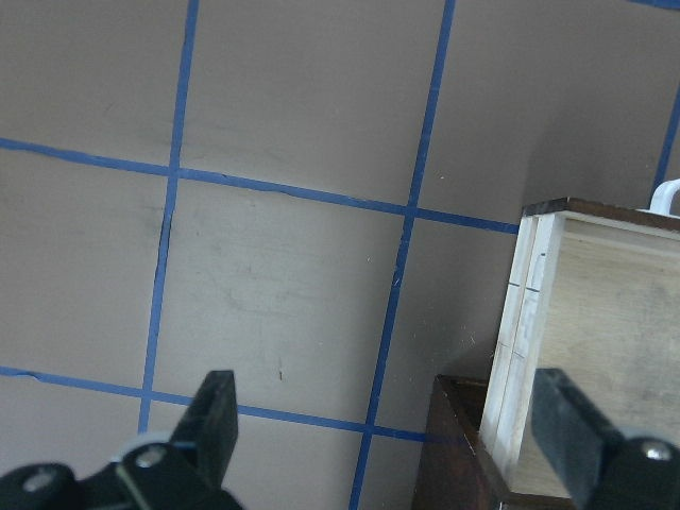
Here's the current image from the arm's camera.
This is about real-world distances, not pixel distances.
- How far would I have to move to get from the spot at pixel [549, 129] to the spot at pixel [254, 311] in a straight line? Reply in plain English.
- Roughly 35 centimeters.
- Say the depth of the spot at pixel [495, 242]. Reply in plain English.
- Roughly 50 centimeters.
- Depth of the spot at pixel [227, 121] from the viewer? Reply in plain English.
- That's 48 centimeters.
